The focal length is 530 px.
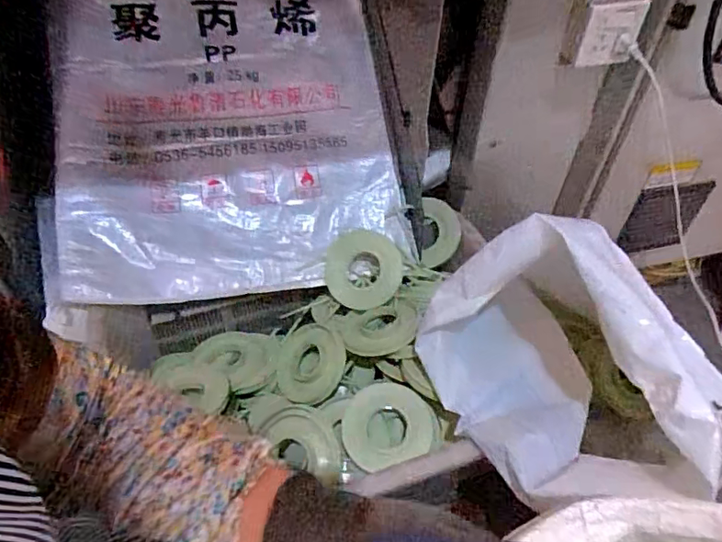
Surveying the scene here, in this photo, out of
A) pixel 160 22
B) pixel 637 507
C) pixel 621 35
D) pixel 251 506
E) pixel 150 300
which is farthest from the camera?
pixel 160 22

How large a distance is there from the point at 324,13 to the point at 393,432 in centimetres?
74.4

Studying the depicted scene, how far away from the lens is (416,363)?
2.613 ft

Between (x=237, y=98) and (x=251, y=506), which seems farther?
(x=237, y=98)

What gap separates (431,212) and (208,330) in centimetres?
44.3

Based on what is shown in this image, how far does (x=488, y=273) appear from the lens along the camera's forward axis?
67.6cm

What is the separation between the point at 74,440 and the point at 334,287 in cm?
57.9

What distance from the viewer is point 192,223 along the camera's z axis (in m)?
0.895

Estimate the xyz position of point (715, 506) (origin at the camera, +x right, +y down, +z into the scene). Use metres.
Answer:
(0.274, 0.183, 0.414)

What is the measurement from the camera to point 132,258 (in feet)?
2.794

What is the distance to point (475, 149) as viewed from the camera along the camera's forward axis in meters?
0.905

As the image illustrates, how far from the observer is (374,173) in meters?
0.955

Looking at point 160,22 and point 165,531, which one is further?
point 160,22

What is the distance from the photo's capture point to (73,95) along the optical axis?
88.5 centimetres

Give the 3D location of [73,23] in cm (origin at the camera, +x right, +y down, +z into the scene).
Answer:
(-48.2, -41.6, 89.8)

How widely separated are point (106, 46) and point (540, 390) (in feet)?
2.921

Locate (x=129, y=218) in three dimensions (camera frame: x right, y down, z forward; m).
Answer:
(-0.377, -0.086, 0.869)

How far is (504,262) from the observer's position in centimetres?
66.0

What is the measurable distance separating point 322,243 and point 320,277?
2.33 inches

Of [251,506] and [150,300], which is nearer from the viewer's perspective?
[251,506]

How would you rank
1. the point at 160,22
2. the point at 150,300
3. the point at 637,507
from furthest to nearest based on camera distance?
the point at 160,22 → the point at 150,300 → the point at 637,507

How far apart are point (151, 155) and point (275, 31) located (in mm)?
318

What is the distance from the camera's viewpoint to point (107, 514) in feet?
1.165
